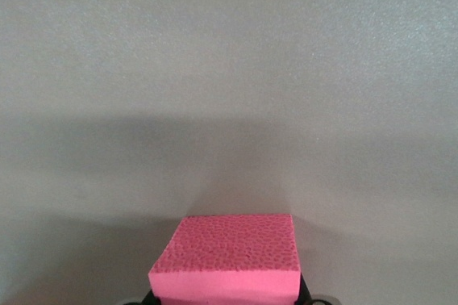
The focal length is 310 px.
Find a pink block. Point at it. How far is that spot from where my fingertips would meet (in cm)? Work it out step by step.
Where the fingertips would meet: pixel (232, 278), depth ≈ 16.4 cm
Pink block: pixel (225, 276), depth ≈ 11.2 cm
Forward = object depth − fingertip depth = 11.2 − 16.4 = -5.2 cm
Right of the fingertips ≈ 0.1 cm
Down from the fingertips ≈ -1.9 cm
Total distance = √(forward² + right² + down²) = √((-5.2)² + 0.1² + (-1.9)²) = 5.5 cm
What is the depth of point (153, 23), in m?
0.154
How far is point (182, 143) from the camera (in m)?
0.167
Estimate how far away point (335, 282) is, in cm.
17.9
